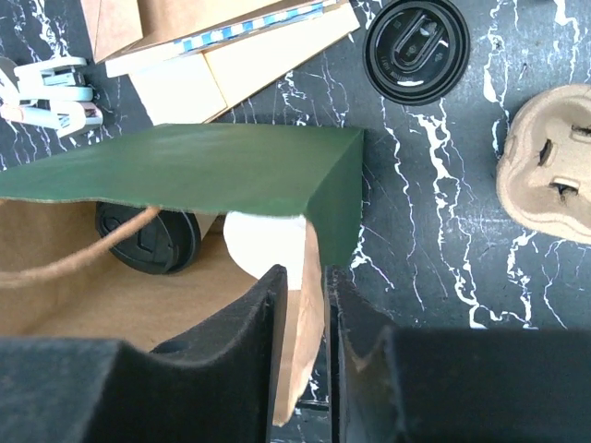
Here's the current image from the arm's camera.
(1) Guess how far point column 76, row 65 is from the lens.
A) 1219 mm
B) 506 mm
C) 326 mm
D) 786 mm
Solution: B)
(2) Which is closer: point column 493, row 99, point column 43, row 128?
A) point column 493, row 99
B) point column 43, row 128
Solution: A)
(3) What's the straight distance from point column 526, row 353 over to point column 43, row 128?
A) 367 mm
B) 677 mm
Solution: B)
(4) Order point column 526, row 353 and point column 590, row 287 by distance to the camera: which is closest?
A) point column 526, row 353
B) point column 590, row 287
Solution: A)
